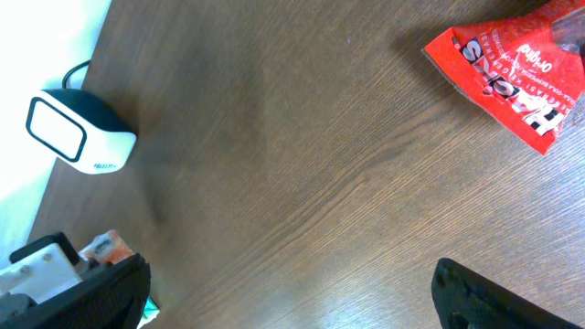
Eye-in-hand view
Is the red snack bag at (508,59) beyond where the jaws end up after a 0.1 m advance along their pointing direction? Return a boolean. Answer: true
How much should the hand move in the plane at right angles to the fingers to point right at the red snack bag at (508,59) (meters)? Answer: right by 0.154 and up by 0.052
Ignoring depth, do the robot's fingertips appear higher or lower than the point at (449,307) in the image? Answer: higher
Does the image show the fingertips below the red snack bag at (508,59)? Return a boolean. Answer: true
